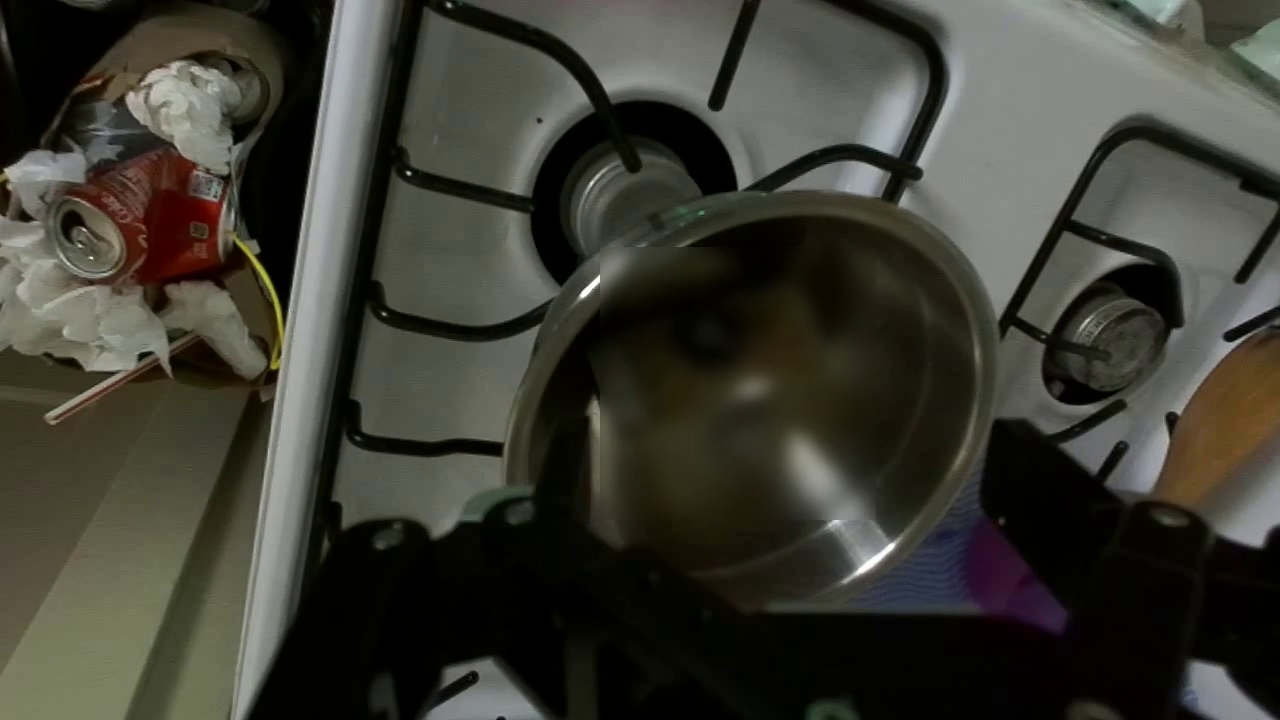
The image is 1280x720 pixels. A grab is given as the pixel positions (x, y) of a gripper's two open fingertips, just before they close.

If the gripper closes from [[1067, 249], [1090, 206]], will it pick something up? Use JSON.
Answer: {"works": true}

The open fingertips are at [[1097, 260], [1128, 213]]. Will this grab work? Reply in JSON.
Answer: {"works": true}

